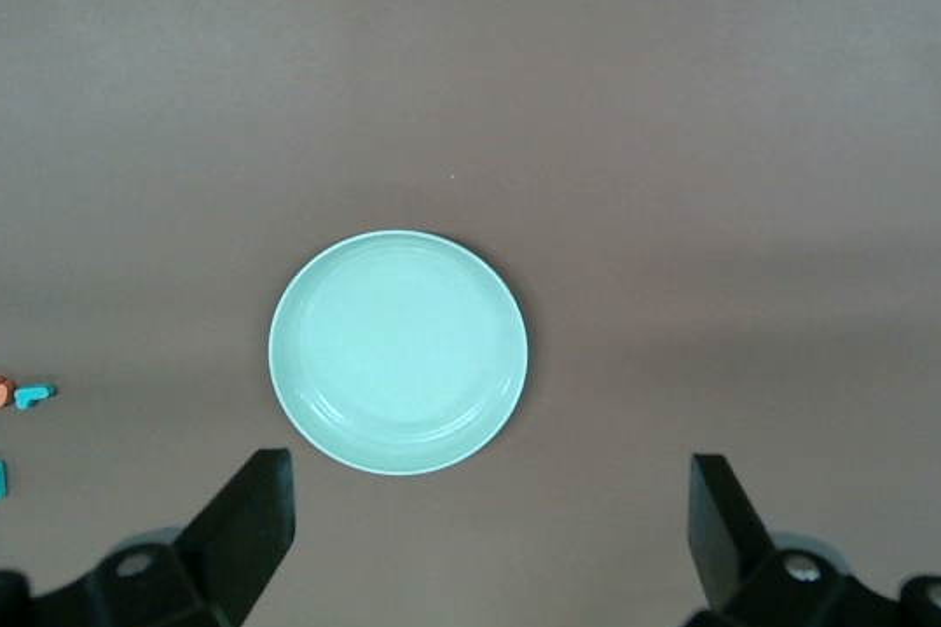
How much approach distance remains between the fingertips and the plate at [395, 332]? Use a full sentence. The along-axis distance from the fingertips to the plate at [395, 332] works out to 0.374 meters.
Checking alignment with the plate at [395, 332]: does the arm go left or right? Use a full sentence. With respect to the fingers, the plate at [395, 332] is located on the left.
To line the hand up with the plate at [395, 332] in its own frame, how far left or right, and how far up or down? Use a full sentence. Move the gripper 0.103 meters to the left and 0.072 meters down.
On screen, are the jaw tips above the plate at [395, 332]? No.
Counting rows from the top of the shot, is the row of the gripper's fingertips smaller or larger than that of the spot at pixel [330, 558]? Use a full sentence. The row number is smaller for the gripper's fingertips.
